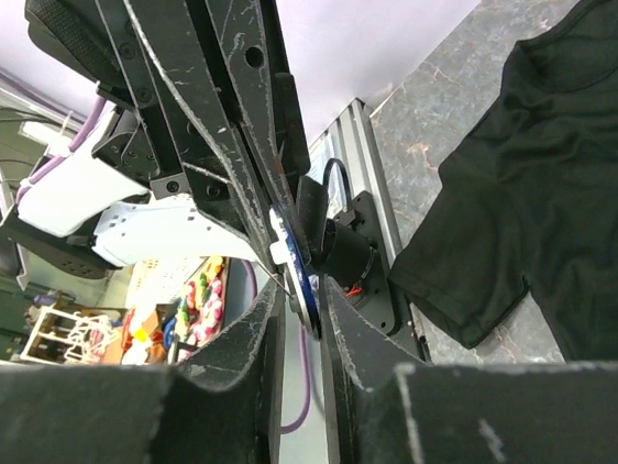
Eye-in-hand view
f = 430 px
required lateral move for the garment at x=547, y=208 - right
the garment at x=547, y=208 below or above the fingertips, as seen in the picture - above
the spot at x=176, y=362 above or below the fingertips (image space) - below
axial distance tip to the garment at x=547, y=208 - 0.138m
